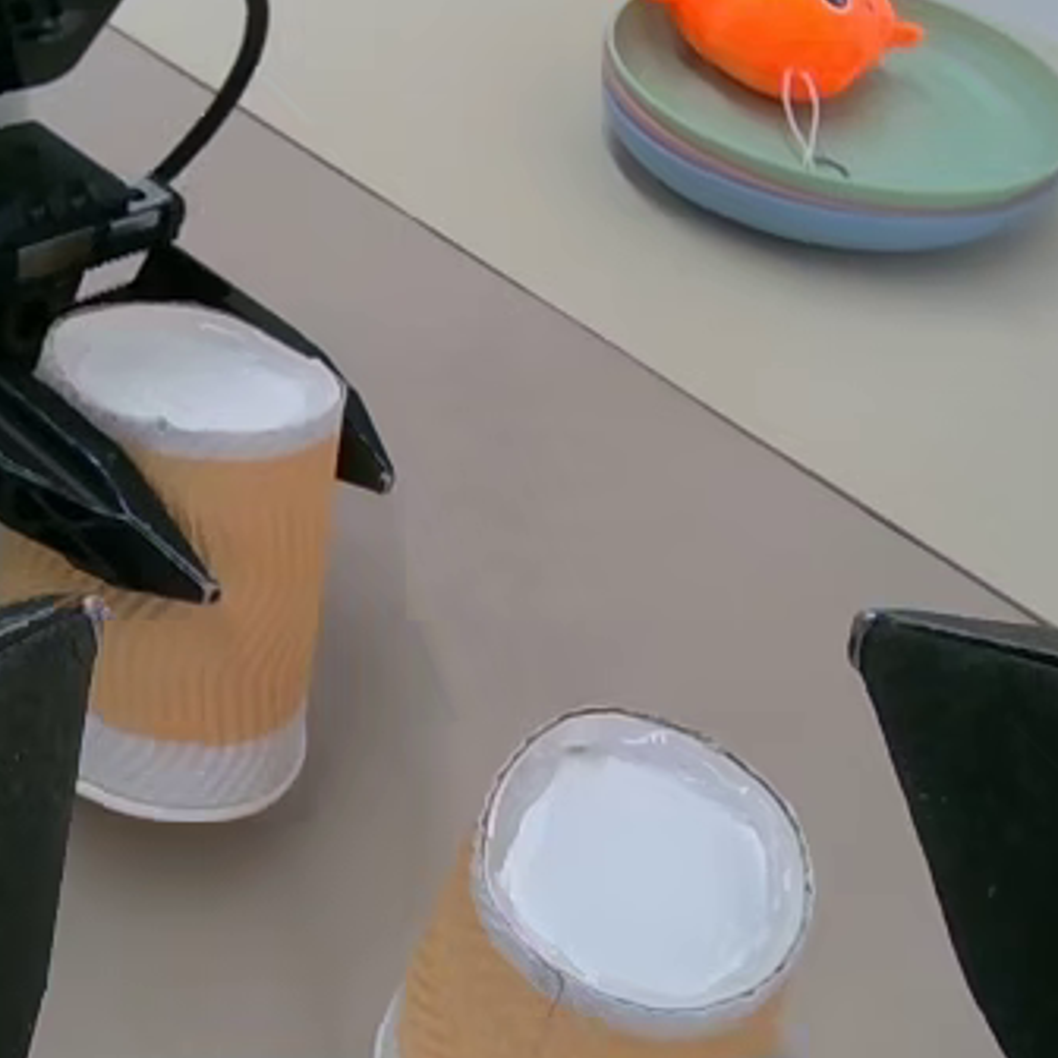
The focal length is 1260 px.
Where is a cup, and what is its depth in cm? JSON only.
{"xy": [228, 420], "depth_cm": 23.3}
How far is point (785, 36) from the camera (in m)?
0.497
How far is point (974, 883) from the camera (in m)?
0.085
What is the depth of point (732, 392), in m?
0.414
